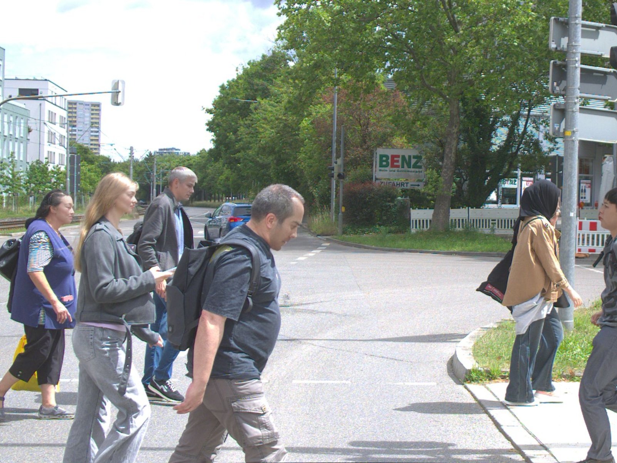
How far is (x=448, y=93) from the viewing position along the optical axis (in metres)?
46.2

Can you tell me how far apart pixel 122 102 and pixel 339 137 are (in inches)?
486

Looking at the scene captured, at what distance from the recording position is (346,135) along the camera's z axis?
190 feet

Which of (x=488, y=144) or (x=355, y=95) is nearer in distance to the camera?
(x=488, y=144)

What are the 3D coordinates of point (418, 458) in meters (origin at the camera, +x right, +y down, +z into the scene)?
(0.67, 1.37, 8.03)

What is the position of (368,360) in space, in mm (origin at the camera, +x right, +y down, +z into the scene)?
(584, 1238, 12769)

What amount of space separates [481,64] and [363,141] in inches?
482

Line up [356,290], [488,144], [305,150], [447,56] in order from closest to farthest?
[356,290], [447,56], [488,144], [305,150]

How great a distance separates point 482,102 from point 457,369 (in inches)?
1512

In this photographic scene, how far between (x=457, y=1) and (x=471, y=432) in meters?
38.8

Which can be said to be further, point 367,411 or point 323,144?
point 323,144

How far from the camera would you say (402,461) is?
7.96 metres

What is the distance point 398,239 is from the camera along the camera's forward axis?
45097 millimetres

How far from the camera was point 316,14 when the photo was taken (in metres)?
42.9

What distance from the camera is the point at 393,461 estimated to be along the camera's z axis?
25.9 feet

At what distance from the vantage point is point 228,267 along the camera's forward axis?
5.32m

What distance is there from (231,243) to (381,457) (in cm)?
303

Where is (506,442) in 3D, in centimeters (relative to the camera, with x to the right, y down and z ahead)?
(128, 135, 852)

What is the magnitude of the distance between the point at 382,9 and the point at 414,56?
4.49 meters

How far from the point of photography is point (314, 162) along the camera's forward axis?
63.5 m

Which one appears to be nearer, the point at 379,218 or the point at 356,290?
the point at 356,290

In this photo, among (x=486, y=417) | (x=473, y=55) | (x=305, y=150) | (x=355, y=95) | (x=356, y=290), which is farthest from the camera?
(x=305, y=150)

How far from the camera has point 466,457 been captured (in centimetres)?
803
